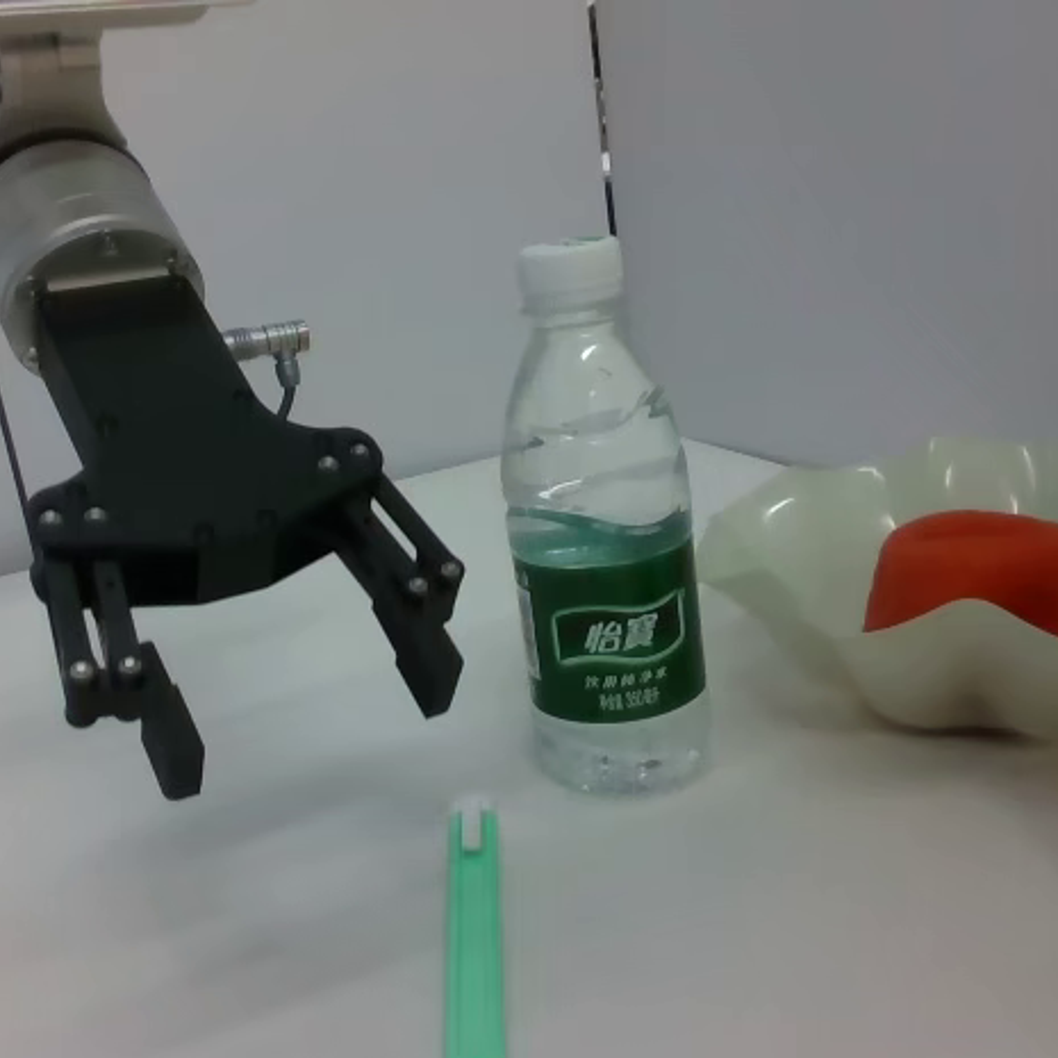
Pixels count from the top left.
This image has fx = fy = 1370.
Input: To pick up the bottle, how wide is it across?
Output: From the image, the width of the bottle is estimated at 5.8 centimetres.
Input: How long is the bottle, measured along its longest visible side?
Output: The estimated length of the bottle is 17.7 centimetres.
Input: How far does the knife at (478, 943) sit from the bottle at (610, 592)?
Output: Measured point to point, the bottle and the knife are 11.6 centimetres apart.
